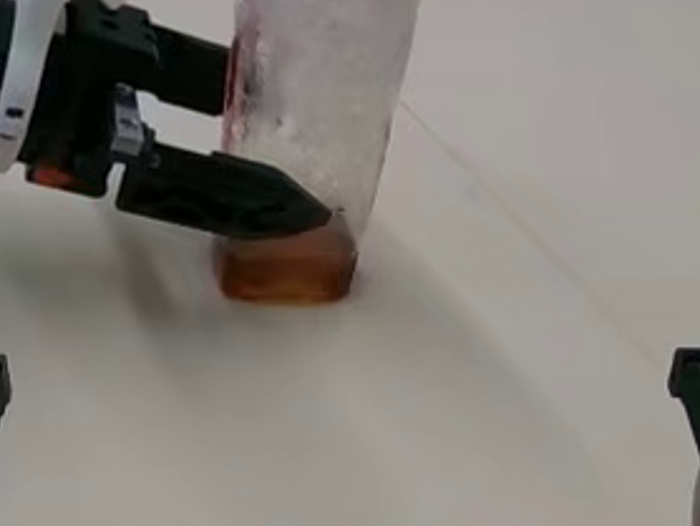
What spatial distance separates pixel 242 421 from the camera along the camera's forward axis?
1.078ft

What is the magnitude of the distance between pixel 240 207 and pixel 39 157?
0.074 metres

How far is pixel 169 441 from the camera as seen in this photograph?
315 mm

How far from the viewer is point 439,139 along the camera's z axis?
1.721ft

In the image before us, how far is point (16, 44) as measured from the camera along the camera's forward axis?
0.314 meters

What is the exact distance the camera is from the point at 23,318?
344mm

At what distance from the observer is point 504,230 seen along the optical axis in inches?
18.22

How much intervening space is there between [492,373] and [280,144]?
0.116 metres

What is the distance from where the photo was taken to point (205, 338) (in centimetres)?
35.7

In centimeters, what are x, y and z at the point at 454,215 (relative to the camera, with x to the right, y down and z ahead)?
(4.7, -2.1, 46.5)

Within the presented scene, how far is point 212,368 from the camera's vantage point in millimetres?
346

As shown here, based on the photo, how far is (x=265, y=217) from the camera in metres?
0.370

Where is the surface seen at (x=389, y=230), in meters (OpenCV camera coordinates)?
(0.016, -0.014, 0.443)

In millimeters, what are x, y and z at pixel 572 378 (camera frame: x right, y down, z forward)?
(83, 44, 385)

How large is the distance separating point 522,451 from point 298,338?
8.9 centimetres

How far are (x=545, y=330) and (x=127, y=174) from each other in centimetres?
17.7

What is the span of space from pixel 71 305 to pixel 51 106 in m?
0.073
